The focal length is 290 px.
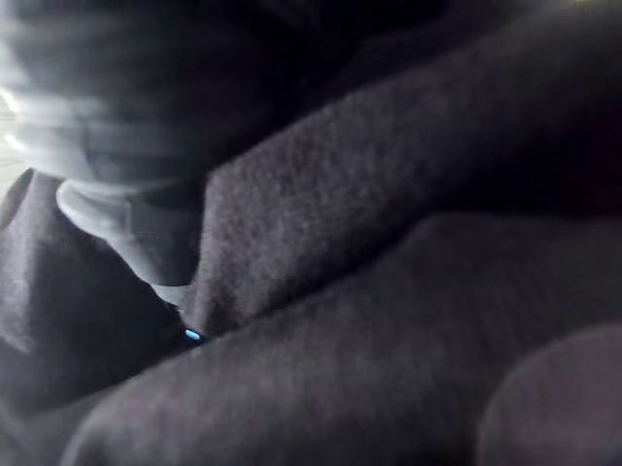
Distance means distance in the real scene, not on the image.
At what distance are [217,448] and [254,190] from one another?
4.7cm

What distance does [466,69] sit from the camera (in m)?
0.037

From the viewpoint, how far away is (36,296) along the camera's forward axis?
0.069m

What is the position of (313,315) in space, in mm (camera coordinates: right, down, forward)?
(2, 15, 60)

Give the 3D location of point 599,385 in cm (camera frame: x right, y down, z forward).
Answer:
(3.3, 1.6, 3.2)

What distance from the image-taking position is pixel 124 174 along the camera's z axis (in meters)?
0.054

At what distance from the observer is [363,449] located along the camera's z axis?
0.043m

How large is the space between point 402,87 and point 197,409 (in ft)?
0.212

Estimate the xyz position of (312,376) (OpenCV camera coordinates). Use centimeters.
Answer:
(0.2, 2.3, 5.0)

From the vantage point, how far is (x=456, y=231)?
2.24 inches

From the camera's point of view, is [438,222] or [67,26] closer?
[67,26]

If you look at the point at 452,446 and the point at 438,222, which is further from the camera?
the point at 438,222

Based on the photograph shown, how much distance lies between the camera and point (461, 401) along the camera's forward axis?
32mm

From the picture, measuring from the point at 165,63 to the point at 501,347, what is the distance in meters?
0.055

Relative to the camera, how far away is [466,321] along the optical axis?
0.034m

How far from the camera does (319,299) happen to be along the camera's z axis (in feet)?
0.161

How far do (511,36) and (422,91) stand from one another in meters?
0.027

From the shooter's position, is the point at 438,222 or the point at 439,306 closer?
the point at 439,306

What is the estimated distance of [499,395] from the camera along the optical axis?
40 millimetres

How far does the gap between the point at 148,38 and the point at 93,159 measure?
2.4 centimetres
